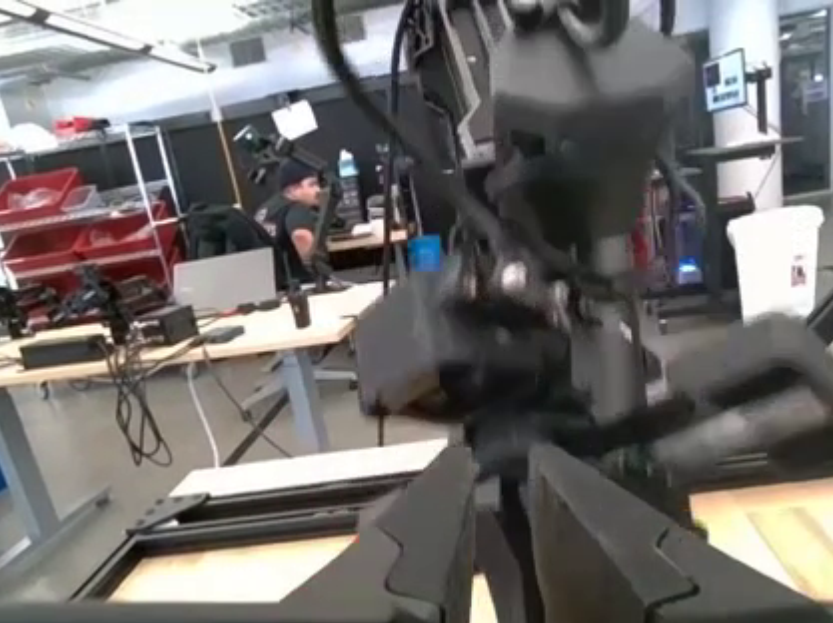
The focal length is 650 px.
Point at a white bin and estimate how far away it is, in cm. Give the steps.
Position in the image: (774, 236)
Edge pixels: (738, 265), (816, 260)
Apparent span = sqrt((816 - 738)^2 + (265 - 260)^2) = 78 px
True span: about 40.9 cm
Depth = focal length * true span / apparent span = 650 * 40.9 / 78 = 340.8 cm
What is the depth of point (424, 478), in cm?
9.1
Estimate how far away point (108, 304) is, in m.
1.936
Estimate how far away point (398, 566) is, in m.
0.065
